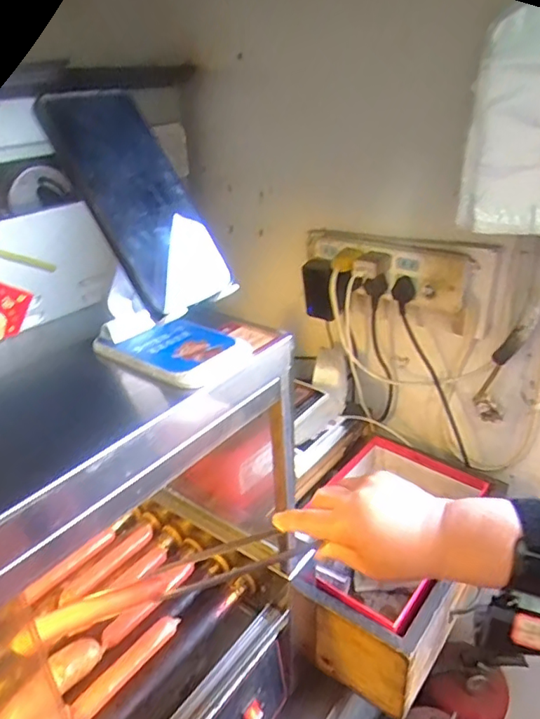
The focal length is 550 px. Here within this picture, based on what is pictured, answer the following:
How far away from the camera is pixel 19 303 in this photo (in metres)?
0.71

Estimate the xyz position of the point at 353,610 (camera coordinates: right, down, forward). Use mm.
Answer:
(95, 283, 620)

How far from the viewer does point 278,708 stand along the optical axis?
24.70 inches

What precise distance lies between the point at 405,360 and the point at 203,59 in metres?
0.59

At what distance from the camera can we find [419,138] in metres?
0.63

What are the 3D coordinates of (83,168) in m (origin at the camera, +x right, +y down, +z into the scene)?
(-0.118, -0.120, 0.345)

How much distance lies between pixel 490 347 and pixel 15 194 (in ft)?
2.23

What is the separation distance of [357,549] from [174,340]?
20.9cm

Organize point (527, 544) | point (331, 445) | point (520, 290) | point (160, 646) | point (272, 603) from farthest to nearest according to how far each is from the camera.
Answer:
1. point (331, 445)
2. point (520, 290)
3. point (272, 603)
4. point (160, 646)
5. point (527, 544)

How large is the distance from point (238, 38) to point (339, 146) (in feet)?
0.77

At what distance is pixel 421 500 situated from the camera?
43.1 cm

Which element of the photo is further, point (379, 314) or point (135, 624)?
point (379, 314)

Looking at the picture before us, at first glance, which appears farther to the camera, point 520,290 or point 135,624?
point 520,290

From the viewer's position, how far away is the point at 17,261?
68.6cm

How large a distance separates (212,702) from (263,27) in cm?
81.9

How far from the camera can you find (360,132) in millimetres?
714

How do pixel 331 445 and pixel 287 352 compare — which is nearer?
pixel 287 352

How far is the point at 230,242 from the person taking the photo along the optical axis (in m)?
1.00

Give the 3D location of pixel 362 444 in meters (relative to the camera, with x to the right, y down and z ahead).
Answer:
(0.154, 0.141, 0.910)

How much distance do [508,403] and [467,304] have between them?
168 mm

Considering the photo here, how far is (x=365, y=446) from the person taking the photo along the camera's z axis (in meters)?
0.90

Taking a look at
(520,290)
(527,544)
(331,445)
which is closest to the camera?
(527,544)

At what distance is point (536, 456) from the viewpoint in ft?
2.66
